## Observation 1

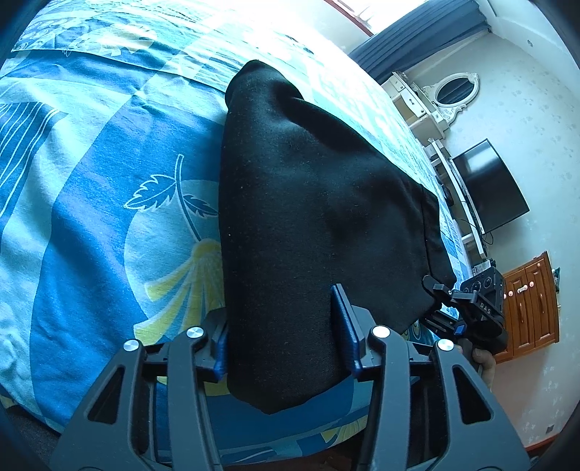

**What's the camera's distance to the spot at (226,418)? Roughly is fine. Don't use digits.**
Eight centimetres

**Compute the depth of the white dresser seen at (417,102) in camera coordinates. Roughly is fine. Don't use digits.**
One hundred ninety-five centimetres

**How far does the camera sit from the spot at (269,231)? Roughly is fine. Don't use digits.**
Eight centimetres

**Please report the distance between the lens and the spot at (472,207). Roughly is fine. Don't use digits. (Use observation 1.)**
One hundred forty-eight centimetres

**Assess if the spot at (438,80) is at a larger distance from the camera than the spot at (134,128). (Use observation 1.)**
Yes

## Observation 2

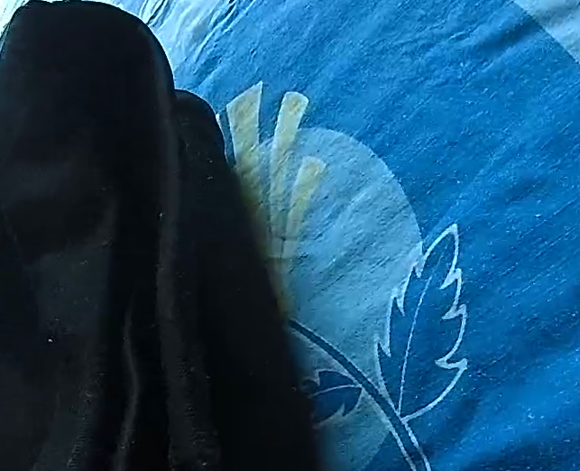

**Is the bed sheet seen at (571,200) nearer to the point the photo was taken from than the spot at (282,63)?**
Yes

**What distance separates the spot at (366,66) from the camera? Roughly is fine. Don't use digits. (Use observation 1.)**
Two hundred thirty-four centimetres

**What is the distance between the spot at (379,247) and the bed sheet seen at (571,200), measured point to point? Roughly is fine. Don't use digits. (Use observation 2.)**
Five centimetres

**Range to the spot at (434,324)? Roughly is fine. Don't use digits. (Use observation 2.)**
Eleven centimetres

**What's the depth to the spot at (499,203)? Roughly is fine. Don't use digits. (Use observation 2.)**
Eleven centimetres

